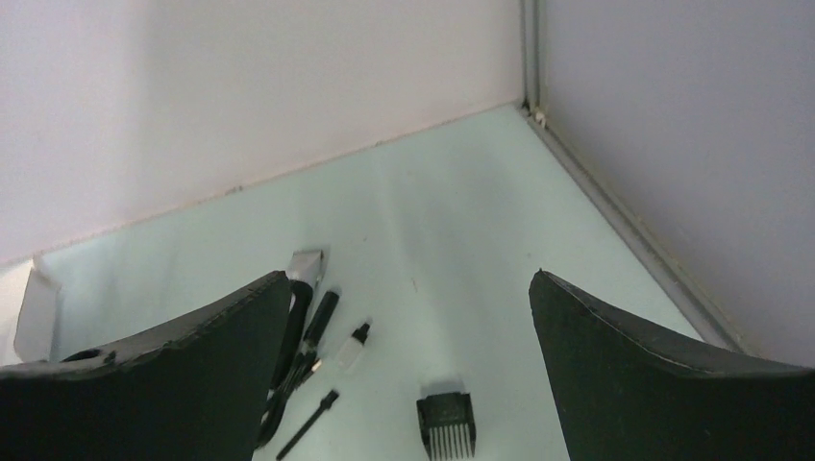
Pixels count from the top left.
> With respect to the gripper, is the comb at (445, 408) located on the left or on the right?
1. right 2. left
1.
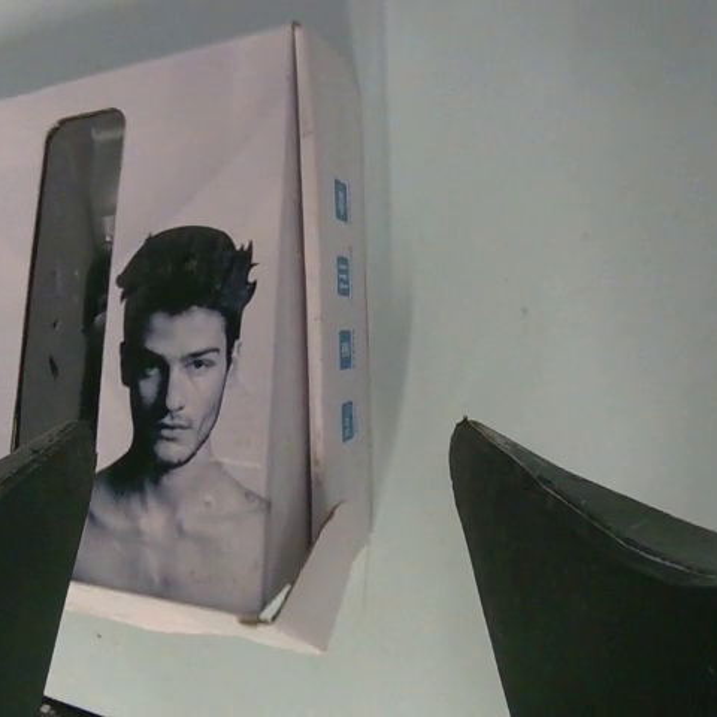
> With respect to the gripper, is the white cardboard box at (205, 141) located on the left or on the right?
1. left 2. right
1.
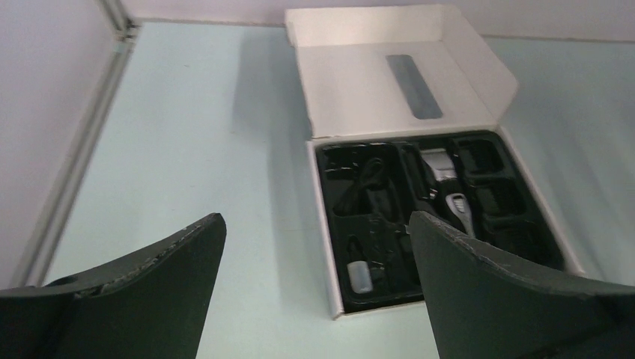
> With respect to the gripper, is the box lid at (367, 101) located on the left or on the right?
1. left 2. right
2.
